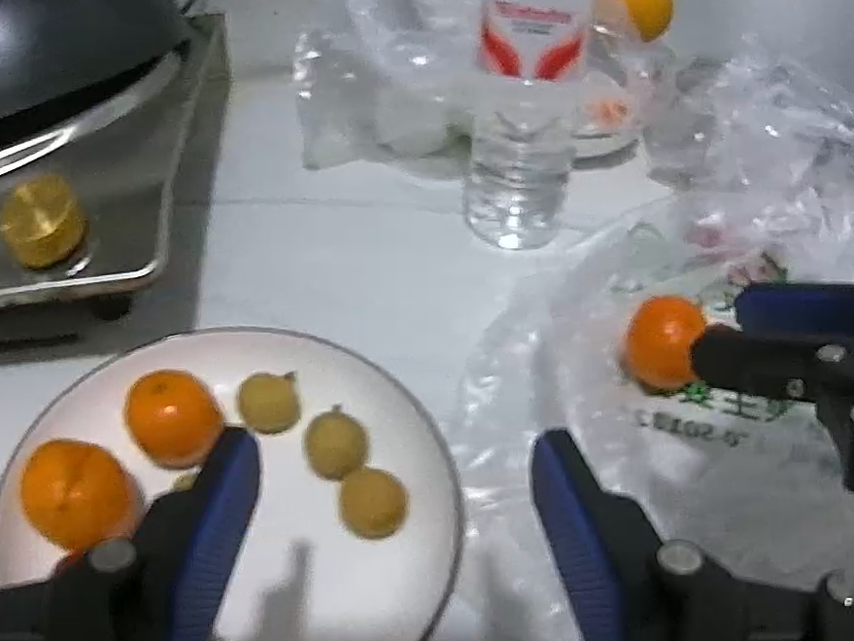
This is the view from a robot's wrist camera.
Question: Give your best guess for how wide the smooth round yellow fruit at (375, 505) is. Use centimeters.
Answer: I'd put it at 2.4 cm.

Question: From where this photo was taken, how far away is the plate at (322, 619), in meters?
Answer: It's about 0.183 m away.

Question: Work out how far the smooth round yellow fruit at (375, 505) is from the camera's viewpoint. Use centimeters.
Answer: 19.9 cm from the camera.

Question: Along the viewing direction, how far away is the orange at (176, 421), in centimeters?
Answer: It's about 21.6 cm away.

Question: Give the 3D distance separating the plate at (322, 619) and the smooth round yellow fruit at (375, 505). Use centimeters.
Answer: The distance is about 4.6 cm.

